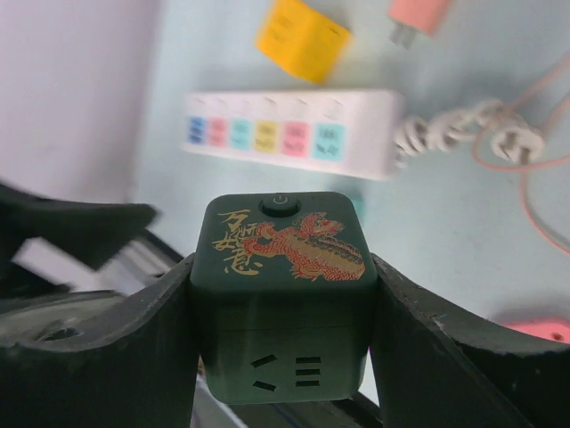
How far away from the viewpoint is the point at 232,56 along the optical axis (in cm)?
49.6

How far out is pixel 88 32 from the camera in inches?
23.79

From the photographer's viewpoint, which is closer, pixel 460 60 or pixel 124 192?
pixel 460 60

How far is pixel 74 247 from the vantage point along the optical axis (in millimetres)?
281

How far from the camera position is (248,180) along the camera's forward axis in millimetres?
484

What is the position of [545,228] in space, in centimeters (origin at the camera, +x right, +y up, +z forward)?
(19.3, -1.1, 28.0)

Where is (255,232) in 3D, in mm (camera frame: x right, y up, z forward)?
(-10, -6, 124)

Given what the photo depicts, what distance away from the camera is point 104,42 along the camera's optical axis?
626 mm

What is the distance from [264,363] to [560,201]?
267 mm

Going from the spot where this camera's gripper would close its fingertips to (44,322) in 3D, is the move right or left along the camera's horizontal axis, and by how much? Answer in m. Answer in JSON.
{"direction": "left", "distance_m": 0.117}

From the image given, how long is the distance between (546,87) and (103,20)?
0.627 metres

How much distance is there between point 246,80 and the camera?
48.1 cm

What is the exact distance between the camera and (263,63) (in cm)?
46.0

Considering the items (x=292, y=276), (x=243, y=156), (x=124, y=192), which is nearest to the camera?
(x=292, y=276)

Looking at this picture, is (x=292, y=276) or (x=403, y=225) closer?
(x=292, y=276)

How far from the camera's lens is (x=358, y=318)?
0.082 metres

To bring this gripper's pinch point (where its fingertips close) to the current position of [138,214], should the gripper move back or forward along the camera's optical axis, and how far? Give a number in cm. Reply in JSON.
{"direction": "forward", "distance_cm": 12.5}

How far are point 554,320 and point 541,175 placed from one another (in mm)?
106

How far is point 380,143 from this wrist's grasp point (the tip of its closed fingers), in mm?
215

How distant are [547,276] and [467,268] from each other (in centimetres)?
5.6

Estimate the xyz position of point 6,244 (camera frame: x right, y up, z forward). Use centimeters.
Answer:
(-18.6, -2.1, 25.4)

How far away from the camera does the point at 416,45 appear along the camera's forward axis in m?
0.339

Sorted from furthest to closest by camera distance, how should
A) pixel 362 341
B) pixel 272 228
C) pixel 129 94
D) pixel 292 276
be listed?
1. pixel 129 94
2. pixel 272 228
3. pixel 292 276
4. pixel 362 341

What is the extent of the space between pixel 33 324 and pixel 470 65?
1.141 ft

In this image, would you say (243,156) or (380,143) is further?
(243,156)

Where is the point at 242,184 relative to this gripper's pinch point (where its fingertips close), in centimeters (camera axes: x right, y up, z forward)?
(-5.4, 5.6, 34.2)

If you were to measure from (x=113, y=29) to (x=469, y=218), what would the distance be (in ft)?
2.027
